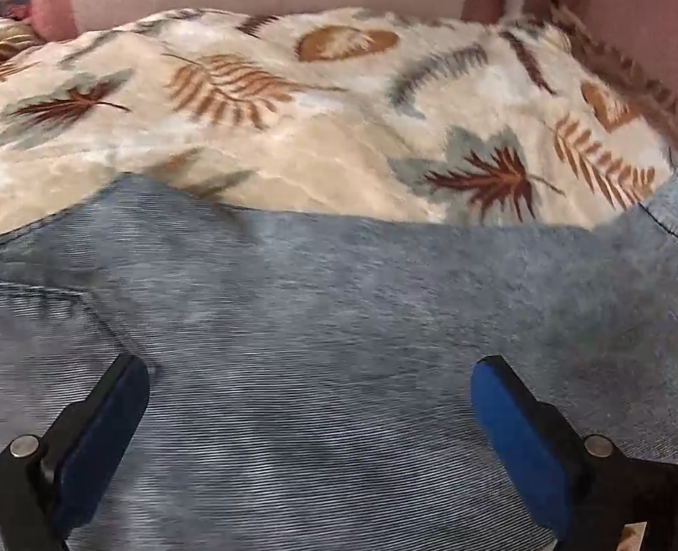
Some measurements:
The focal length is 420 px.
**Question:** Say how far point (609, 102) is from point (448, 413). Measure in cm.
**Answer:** 52.1 cm

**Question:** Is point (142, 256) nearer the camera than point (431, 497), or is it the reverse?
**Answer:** point (431, 497)

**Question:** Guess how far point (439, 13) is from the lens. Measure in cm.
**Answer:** 57.3 cm

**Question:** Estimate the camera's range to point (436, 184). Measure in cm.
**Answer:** 29.0 cm

